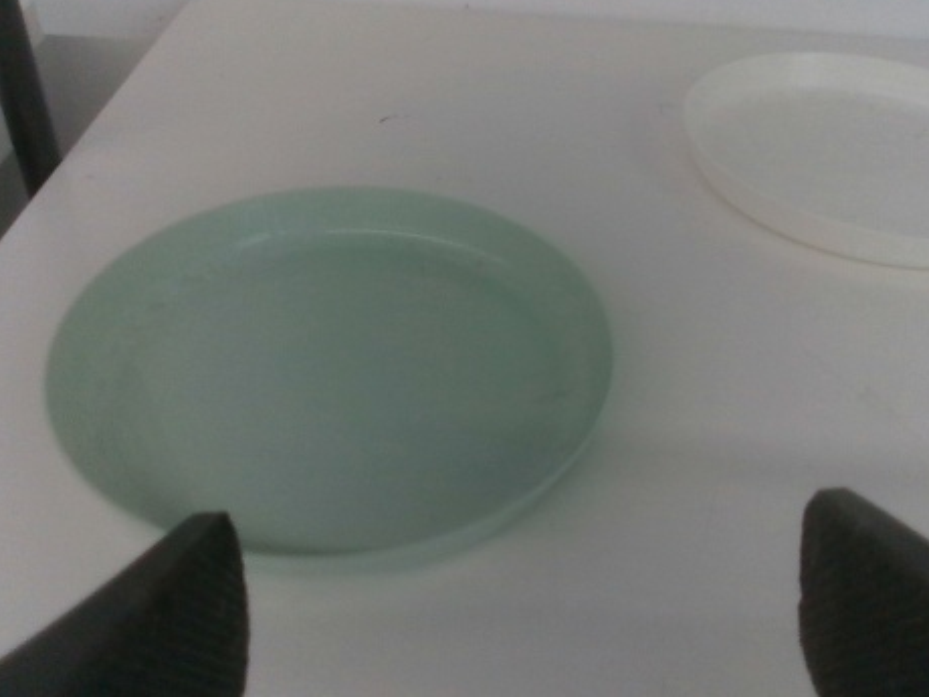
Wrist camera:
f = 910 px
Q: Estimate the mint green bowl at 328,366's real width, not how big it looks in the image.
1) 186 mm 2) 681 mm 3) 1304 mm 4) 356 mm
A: 1) 186 mm
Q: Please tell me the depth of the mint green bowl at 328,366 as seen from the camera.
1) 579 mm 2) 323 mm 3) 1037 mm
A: 2) 323 mm
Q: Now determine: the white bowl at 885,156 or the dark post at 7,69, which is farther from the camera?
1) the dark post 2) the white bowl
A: 2) the white bowl
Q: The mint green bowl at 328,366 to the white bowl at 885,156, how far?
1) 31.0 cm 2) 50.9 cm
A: 1) 31.0 cm
